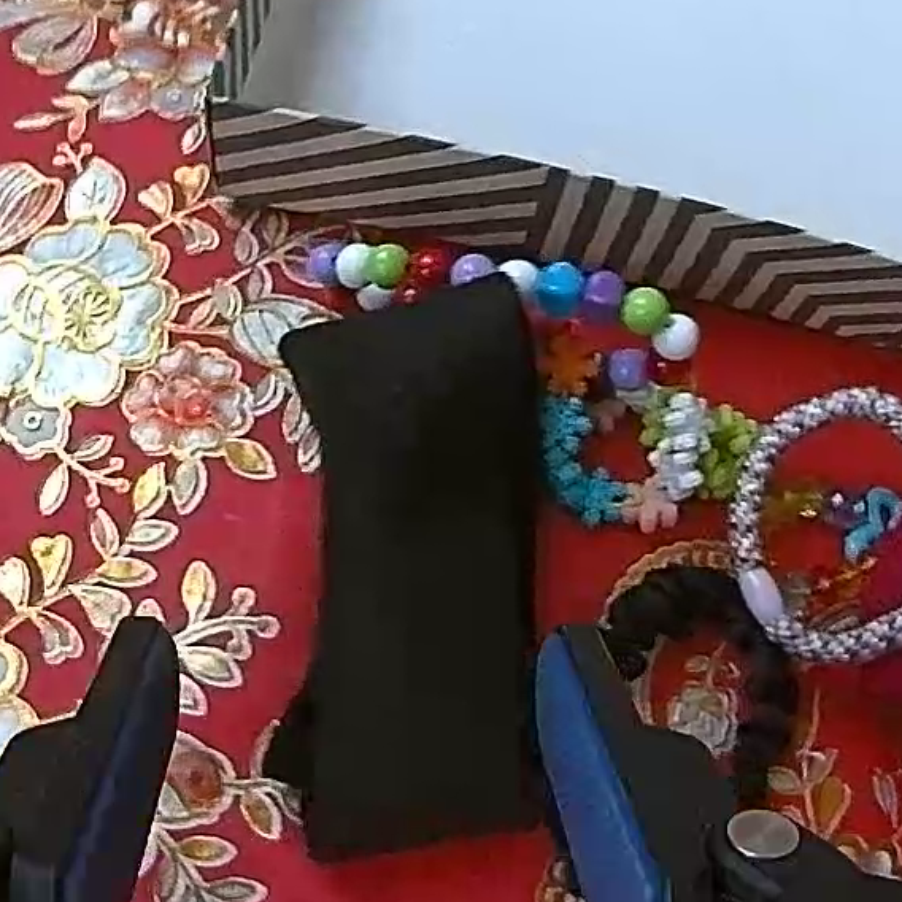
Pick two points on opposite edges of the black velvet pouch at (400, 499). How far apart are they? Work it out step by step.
True span ≈ 10.1 cm
Edges: (400, 306), (402, 849)
Span in the image = √((402 − 400)² + (849 − 306)²) = 543 px
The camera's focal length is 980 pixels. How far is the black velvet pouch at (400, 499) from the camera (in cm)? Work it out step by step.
Distance from the camera = focal length × true span / span in the image = 980 × 10.1 / 543 = 18.2 cm
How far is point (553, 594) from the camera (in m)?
0.20
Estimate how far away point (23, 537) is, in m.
0.20
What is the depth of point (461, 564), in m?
0.17
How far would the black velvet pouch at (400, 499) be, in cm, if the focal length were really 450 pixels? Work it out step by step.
Distance from the camera = focal length × true span / span in the image = 450 × 10.1 / 543 = 8.4 cm
